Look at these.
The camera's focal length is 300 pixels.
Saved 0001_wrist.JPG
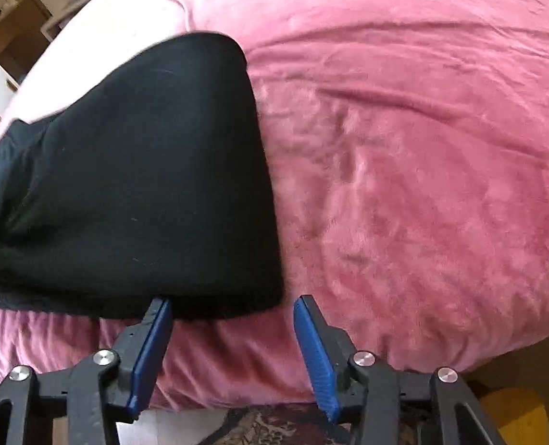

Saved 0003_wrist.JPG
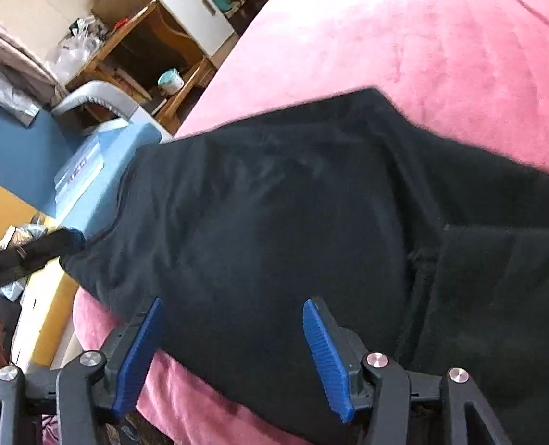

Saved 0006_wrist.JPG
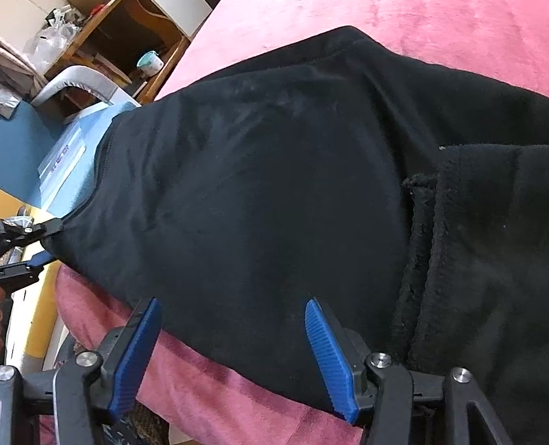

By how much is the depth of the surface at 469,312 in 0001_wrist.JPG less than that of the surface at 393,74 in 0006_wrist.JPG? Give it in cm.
5.5 centimetres
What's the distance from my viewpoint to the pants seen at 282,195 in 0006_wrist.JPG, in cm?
approximately 18.7 centimetres
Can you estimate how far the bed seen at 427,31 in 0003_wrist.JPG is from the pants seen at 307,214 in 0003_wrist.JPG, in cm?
approximately 27.0 centimetres
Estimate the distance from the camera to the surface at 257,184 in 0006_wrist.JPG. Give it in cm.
approximately 19.9 centimetres
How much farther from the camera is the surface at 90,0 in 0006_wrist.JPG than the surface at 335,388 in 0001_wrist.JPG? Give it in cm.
92.3 centimetres
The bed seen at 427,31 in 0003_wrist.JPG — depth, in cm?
approximately 25.6 centimetres
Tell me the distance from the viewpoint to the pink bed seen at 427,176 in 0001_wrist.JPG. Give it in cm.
approximately 14.8 centimetres
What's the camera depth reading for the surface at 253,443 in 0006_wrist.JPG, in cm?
approximately 14.7 centimetres
